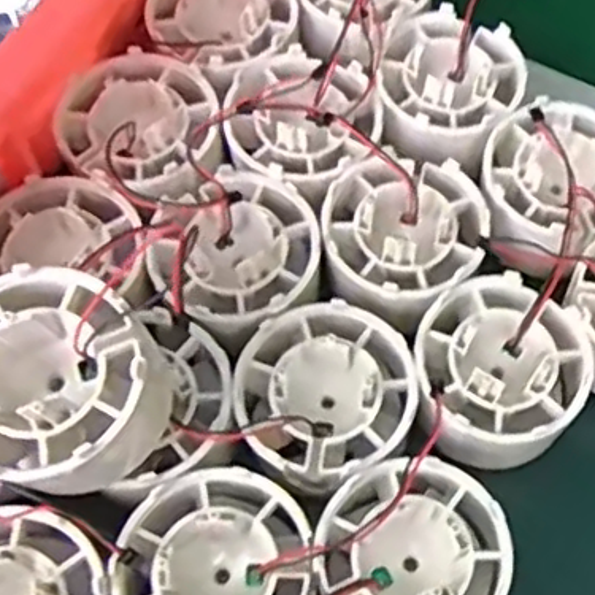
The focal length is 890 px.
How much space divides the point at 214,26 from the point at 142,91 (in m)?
0.043

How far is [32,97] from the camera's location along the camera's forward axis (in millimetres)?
267

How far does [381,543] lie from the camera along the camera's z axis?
0.245 meters

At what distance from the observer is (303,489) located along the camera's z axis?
260mm

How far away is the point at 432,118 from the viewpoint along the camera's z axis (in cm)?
29.4

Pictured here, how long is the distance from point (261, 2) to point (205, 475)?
0.174m

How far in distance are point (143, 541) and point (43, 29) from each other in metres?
0.143

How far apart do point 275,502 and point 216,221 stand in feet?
0.307

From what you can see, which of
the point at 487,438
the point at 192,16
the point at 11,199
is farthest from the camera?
the point at 192,16

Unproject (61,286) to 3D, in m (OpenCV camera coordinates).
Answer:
(-0.058, -0.003, 0.233)

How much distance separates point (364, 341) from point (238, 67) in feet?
0.356

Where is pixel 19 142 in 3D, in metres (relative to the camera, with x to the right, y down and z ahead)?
(-0.082, -0.046, 0.282)

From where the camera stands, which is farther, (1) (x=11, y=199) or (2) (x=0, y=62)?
(1) (x=11, y=199)

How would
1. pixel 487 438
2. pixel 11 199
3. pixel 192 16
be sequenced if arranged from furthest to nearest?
pixel 192 16
pixel 11 199
pixel 487 438

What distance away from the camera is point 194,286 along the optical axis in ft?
0.909

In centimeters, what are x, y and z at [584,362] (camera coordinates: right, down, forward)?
(8.5, 1.9, 25.5)

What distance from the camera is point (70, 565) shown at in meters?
0.241

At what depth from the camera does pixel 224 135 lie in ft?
0.977

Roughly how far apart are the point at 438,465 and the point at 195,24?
18.4cm

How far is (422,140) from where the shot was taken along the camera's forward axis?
297 mm

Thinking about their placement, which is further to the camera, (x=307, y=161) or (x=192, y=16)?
(x=192, y=16)

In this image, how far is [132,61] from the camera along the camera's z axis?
31.1cm

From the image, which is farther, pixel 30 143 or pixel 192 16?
pixel 192 16
